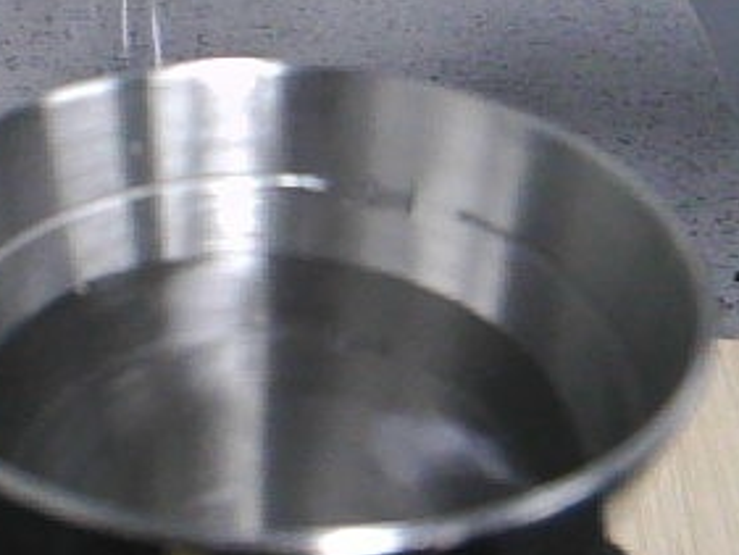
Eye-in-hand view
Report the depth value at the jigger at (282,316).
(A) 13.2 centimeters (B) 22.3 centimeters
(A)
distance the jigger at (282,316) and the point at (490,17)
(A) 20.9 centimeters (B) 38.6 centimeters (C) 71.0 centimeters (D) 11.4 centimeters
(B)
Find the distance between the point at (135,140) and the camera.
(A) 12.4 centimeters (B) 5.9 centimeters (C) 54.5 centimeters (D) 26.0 centimeters
(A)
